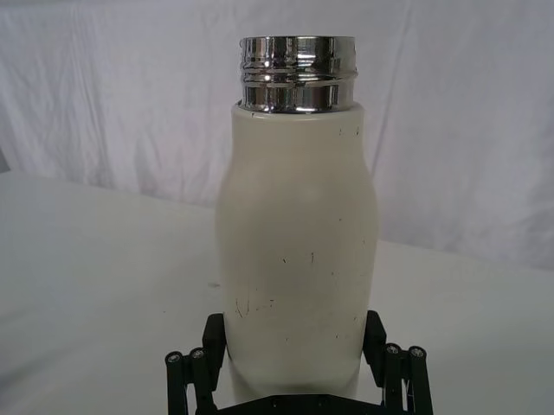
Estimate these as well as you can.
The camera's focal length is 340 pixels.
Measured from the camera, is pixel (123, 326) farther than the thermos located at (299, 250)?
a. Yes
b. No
a

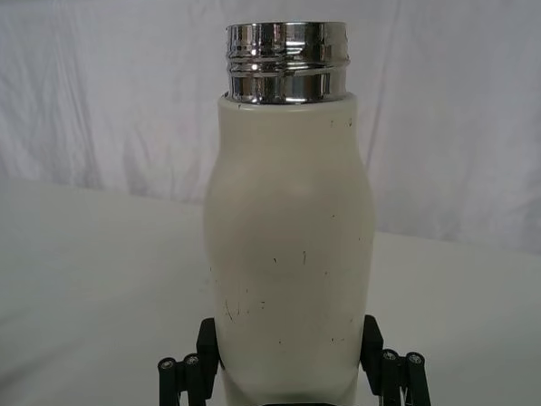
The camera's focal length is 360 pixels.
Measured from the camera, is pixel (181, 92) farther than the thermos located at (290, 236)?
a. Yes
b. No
a

